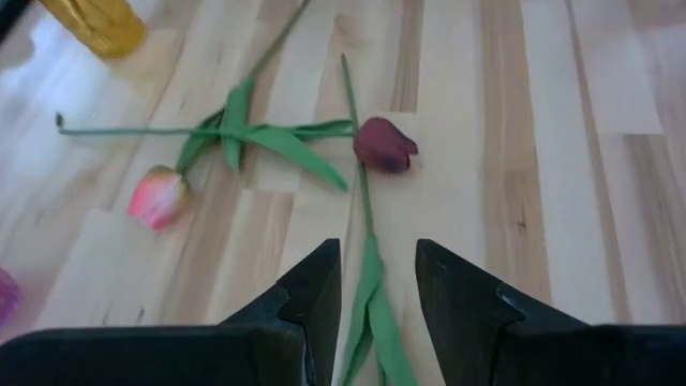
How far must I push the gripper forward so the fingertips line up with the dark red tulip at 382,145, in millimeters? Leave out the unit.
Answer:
148
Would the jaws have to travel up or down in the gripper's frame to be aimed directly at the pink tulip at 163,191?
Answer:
down
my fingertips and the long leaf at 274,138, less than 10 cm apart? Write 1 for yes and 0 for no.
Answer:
0
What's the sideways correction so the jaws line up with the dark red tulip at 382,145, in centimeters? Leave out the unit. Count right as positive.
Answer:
+1.4
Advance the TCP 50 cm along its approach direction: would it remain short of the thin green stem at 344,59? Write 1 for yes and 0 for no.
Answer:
0
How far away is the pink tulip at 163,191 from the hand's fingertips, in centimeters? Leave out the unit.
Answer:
20.5
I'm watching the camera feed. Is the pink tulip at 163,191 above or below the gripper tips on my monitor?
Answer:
above
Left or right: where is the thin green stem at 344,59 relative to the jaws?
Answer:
left
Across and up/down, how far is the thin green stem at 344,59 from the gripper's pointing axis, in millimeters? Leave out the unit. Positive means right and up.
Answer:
-13, +65
